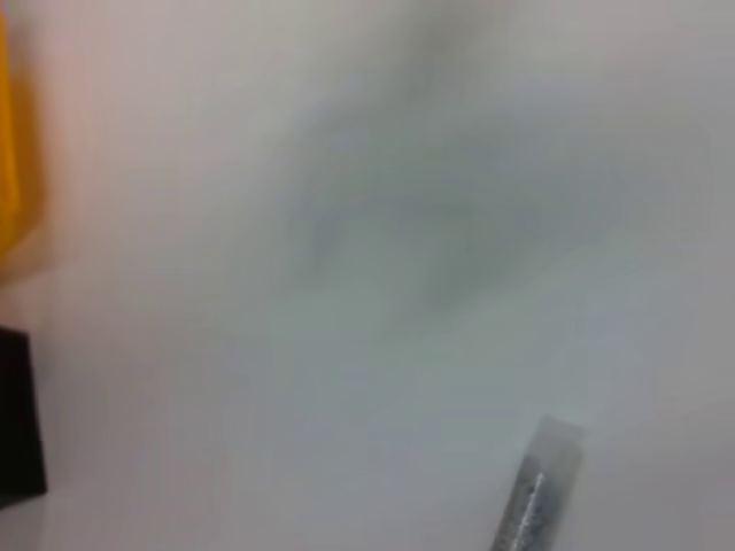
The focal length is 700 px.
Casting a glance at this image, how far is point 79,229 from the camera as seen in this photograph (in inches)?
12.53

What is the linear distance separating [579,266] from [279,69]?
6.12 inches

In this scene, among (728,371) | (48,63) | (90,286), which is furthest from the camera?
(48,63)

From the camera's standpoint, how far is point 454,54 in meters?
0.287

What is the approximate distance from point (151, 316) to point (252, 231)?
0.056 m

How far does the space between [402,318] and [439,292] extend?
0.017 metres

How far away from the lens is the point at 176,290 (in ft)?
0.970

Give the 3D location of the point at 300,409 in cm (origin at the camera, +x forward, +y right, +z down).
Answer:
(26.7, -2.3, 5.0)

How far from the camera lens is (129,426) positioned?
0.285 meters

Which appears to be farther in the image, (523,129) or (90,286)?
(90,286)

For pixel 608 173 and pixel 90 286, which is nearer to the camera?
pixel 608 173

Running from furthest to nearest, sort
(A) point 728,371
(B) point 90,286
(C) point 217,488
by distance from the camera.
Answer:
(B) point 90,286 > (C) point 217,488 > (A) point 728,371

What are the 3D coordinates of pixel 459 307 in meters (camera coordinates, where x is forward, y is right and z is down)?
(0.259, 0.037, 0.011)

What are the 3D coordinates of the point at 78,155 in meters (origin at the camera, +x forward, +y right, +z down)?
(0.330, -0.131, -0.057)

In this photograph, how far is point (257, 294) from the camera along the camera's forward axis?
284mm

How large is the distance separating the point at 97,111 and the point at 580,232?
0.227 meters

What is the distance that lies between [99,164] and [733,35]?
267 millimetres

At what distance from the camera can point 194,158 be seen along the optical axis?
310 mm

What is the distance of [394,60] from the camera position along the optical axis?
29.4cm

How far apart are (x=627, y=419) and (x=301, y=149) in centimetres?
16.4

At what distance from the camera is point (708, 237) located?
0.790ft

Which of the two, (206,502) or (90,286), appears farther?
(90,286)

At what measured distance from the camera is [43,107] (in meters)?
0.344
